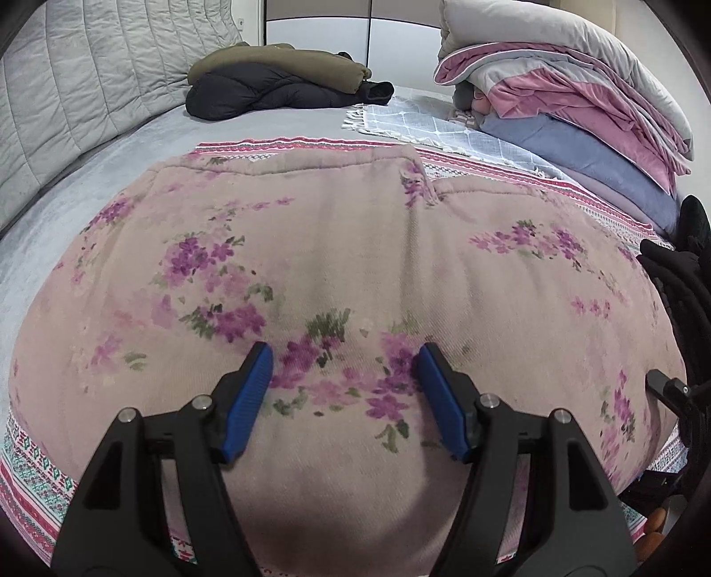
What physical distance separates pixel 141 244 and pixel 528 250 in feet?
0.852

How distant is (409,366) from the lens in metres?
0.103

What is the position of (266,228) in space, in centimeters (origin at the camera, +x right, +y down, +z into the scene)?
(-4.6, -3.0, 15.2)

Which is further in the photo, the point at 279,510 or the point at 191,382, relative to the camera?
the point at 191,382

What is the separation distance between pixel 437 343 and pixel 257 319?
0.079 metres

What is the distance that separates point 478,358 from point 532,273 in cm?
7.9

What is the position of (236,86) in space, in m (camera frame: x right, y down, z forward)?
(-0.262, -0.466, 0.494)

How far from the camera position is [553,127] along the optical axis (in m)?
0.409

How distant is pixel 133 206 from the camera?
0.549 feet

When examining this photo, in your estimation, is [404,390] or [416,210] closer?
[404,390]

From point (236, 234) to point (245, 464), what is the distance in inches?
4.78

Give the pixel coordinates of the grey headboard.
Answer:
(89, 89)

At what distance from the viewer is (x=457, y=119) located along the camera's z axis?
1.760 feet

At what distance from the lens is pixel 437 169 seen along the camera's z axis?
378mm

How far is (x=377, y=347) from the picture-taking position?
0.108 meters

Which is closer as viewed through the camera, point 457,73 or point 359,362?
point 359,362

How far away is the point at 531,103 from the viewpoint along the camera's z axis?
1.247 ft

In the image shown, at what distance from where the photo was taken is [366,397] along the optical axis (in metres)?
0.095
